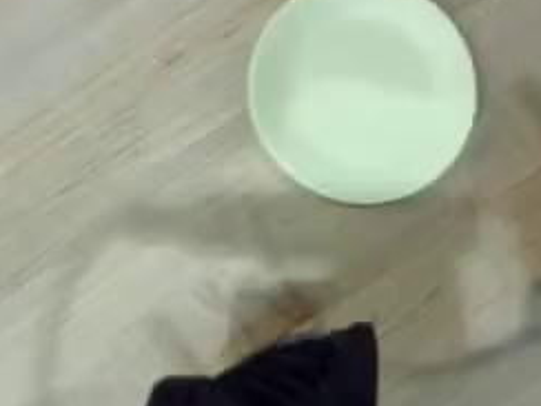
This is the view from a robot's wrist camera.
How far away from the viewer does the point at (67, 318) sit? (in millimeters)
About 410 millimeters
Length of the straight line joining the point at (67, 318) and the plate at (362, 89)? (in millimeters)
About 186 millimeters
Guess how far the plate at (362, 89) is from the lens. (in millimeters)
About 415 millimeters
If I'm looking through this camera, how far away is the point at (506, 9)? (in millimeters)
About 423 millimeters
